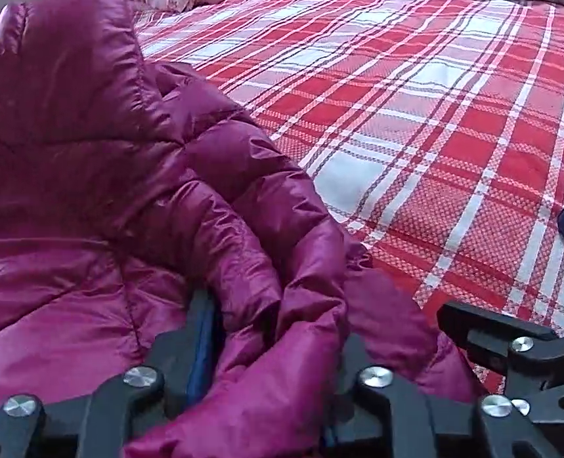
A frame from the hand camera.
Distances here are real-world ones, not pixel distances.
What's the as-the-crow-flies distance from the point at (90, 243) to the point at (486, 224)?
Answer:
19.6 cm
What's the as-the-crow-flies distance from the point at (294, 221) to the point at (274, 92)?
Answer:
27.7 cm
What's the as-the-crow-flies distance from the point at (368, 188) to the point at (224, 287)?
Answer:
14.7 cm
Range to the point at (368, 188)?
Answer:
24.4 cm
Camera distance of the point at (554, 10)?
Answer:
42.3 cm
Please report the distance between the lens and the point at (294, 221).
Answer:
13.5 cm
Tell me the distance from the viewpoint to the point at (90, 243).
Answer:
15.8 cm
